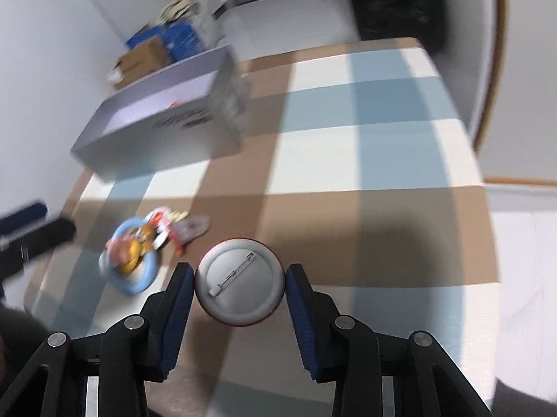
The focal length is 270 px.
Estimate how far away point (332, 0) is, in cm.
141.7
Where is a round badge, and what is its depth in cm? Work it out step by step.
Position in the image: (239, 282)
Edges: (240, 238), (240, 327)
Size in the image = 327 - 238 = 89 px
Real size ≈ 4.1 cm
Depth = focal length × real size / size in the image = 270 × 4.1 / 89 = 12.4 cm
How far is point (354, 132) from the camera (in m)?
0.188
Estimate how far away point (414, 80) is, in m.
0.189
